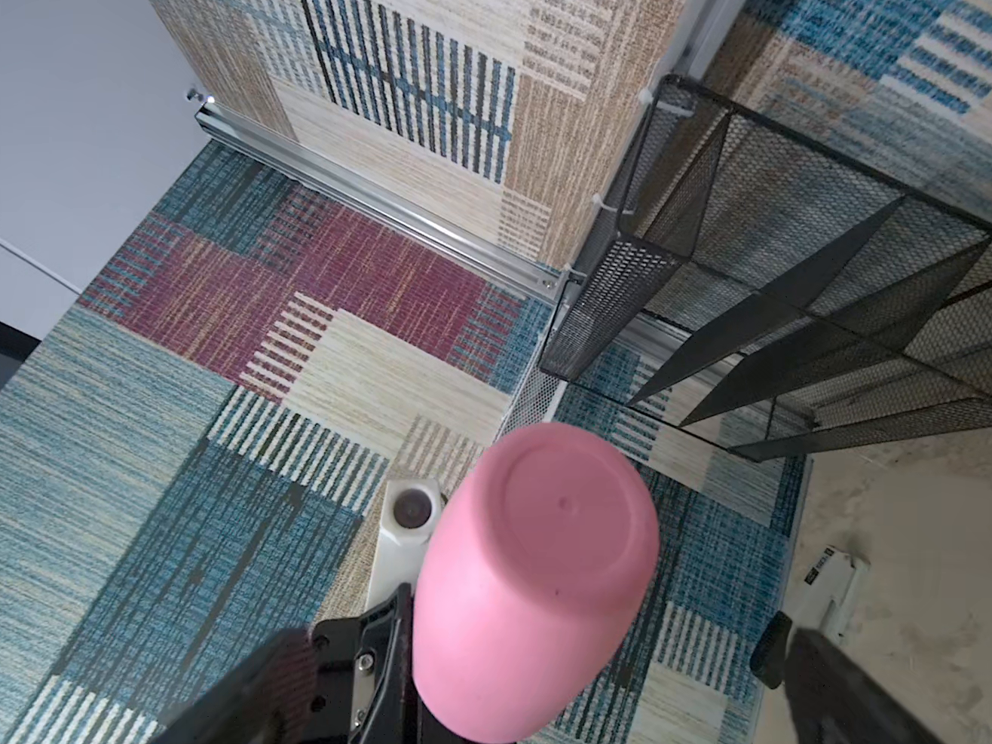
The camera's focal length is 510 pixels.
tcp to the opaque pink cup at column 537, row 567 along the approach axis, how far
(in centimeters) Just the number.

3.9

